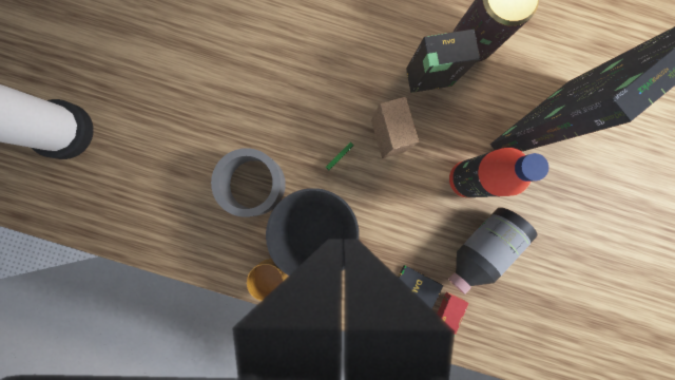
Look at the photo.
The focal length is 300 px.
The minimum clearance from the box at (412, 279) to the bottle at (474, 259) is 15 mm.
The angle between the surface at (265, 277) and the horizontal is 0°.
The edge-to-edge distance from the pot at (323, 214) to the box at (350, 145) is 44 mm.
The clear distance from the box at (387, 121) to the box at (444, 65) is 46 mm.
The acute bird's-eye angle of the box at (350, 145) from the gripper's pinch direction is 45°.
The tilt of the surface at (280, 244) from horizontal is 77°.
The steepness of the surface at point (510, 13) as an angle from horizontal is 0°.
